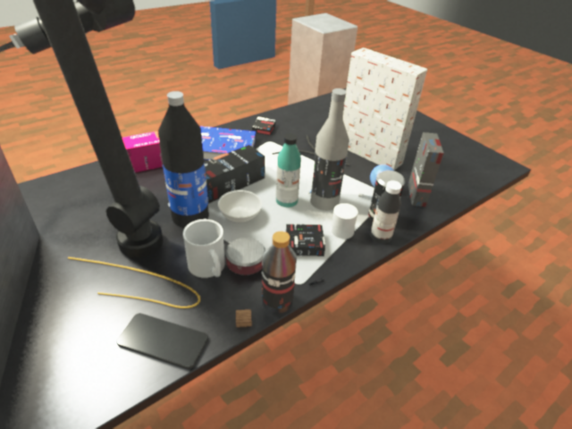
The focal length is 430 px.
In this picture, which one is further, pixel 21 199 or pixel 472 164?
pixel 472 164

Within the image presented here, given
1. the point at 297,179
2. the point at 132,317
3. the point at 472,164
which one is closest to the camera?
the point at 132,317

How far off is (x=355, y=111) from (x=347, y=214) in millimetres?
390

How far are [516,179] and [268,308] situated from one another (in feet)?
2.831

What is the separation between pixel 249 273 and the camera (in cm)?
90.2

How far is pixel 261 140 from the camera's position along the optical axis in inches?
52.29

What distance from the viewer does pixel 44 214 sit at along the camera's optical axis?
40.36 inches

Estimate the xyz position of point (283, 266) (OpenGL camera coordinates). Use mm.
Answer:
(-4, -92, -759)

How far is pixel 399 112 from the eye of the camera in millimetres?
1131

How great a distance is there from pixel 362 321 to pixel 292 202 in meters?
0.923

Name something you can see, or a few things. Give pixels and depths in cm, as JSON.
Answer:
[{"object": "bottle", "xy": [331, 156], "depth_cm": 98.0}, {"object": "can", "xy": [245, 256], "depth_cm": 90.3}, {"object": "box", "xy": [424, 169], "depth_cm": 104.2}]

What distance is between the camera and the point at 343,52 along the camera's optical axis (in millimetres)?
2178

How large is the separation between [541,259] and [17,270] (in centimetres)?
222.4

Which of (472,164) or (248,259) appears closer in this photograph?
(248,259)

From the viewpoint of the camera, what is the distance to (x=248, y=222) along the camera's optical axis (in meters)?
1.035

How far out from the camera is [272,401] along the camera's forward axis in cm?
152.8

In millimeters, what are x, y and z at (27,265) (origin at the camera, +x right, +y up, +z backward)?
(-521, -104, -881)

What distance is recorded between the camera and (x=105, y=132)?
0.775 m
